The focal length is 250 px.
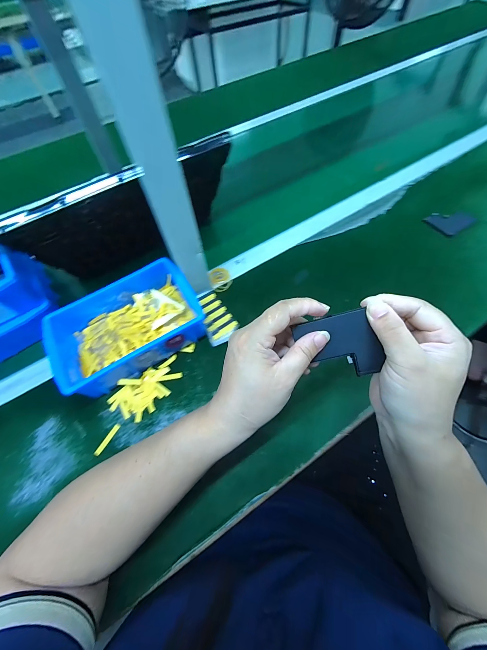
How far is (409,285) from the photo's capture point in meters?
0.41

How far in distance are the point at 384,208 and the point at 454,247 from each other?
0.492ft

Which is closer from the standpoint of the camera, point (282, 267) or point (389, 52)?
point (282, 267)

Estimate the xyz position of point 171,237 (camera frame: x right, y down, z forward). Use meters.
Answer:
(-0.097, -0.117, 0.335)

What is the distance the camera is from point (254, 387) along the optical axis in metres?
0.19

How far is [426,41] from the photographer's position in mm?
1204

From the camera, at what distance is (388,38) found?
1.19 meters

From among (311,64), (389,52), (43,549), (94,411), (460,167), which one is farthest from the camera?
(389,52)

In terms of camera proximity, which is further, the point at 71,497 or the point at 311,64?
the point at 311,64

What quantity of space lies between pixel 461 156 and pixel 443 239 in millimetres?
304

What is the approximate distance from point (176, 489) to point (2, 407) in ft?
1.12

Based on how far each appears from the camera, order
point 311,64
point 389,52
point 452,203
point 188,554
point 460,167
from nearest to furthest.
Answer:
point 188,554
point 452,203
point 460,167
point 311,64
point 389,52

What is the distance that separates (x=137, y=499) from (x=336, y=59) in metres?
1.76

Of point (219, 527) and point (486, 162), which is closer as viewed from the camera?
point (219, 527)

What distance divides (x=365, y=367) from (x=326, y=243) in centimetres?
32.7

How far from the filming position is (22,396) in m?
0.37

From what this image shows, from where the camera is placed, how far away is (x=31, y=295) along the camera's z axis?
371 millimetres

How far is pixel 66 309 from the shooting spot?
363mm

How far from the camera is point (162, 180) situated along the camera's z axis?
0.28 metres

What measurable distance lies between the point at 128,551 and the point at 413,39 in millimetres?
2062

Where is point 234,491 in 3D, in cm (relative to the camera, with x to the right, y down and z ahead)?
(-1.0, 19.5, 29.4)

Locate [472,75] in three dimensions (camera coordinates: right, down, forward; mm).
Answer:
(1251, -1362, 1373)

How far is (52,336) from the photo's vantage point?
35.5 centimetres
